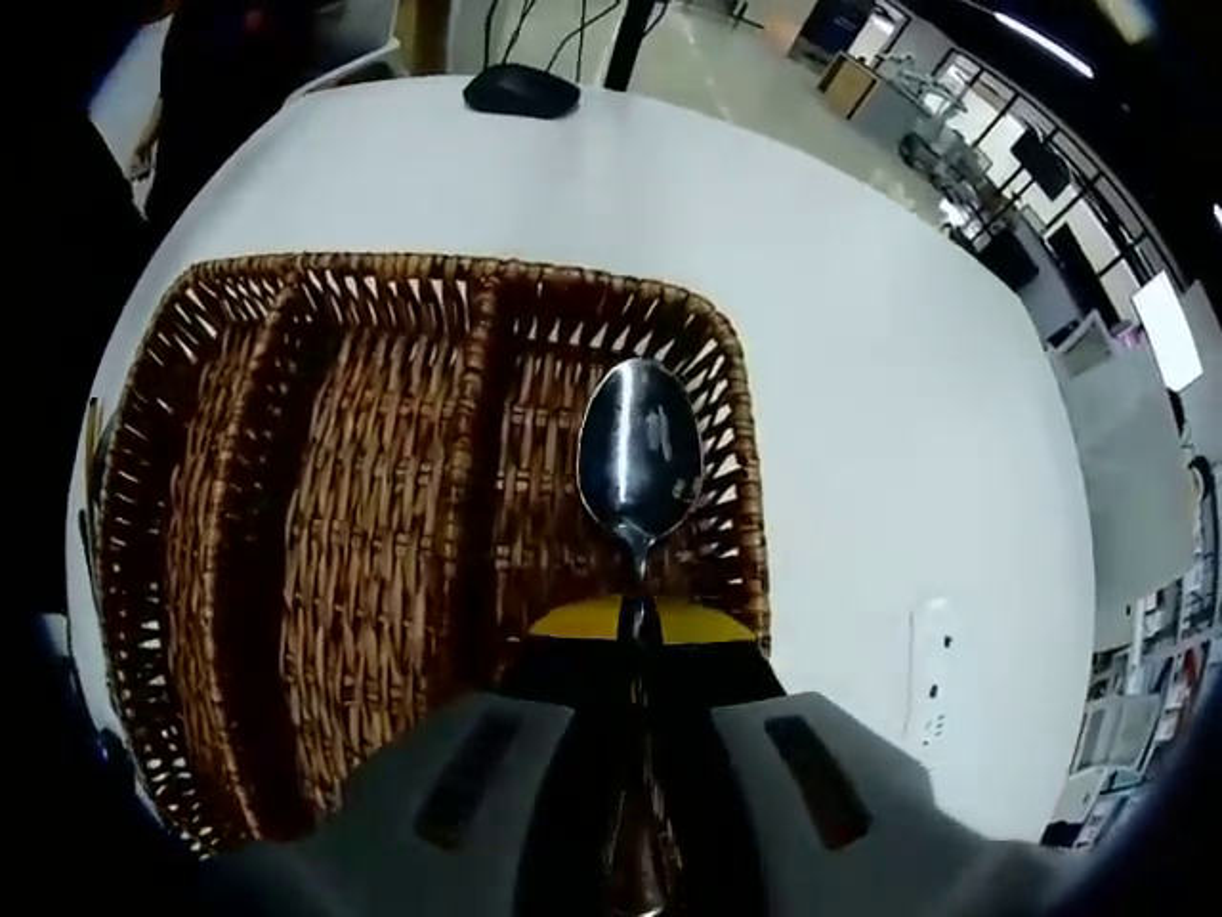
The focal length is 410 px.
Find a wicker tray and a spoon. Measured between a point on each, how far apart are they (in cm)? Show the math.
Wicker tray: at (340, 524), depth ≈ 11.7 cm
Spoon: at (638, 447), depth ≈ 13.8 cm
Offset across the image ≈ 11.2 cm
Depth offset = 13.8 - 11.7 = 2.1 cm
Total distance = √(offset across the image² + depth offset²) = √(11.2² + 2.1²) = 11.4 cm
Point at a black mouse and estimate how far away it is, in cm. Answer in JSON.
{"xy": [520, 90], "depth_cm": 23.3}
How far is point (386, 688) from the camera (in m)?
0.100
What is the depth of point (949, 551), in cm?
19.9
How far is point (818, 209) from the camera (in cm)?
30.5
